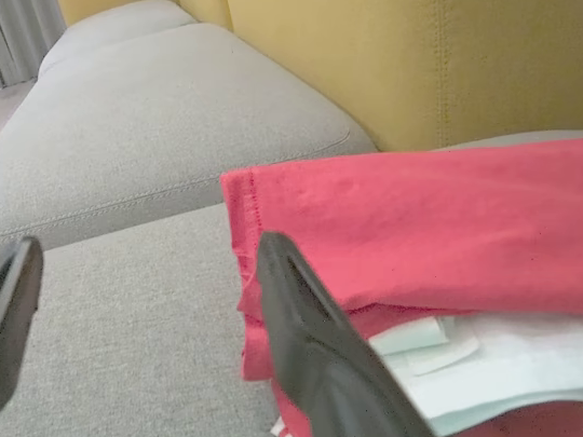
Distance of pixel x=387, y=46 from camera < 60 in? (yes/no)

yes

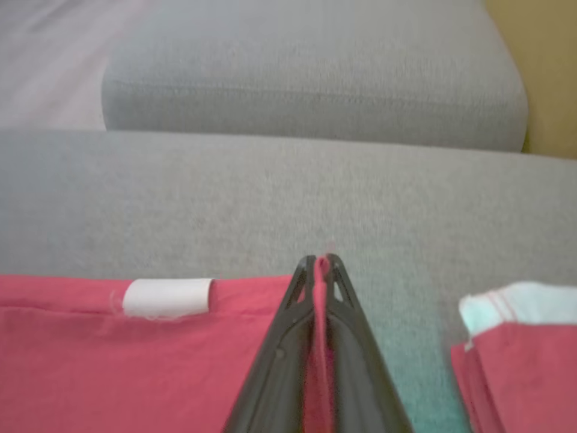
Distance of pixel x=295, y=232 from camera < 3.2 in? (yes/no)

no

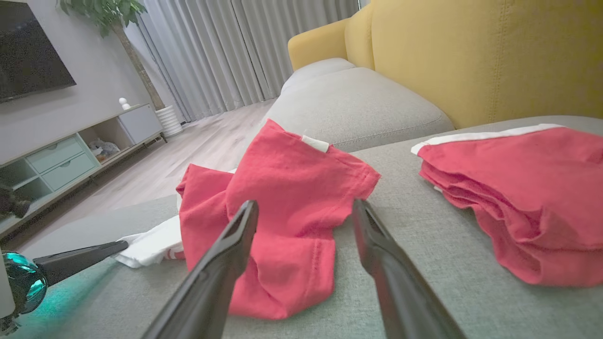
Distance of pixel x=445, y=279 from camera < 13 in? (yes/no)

yes

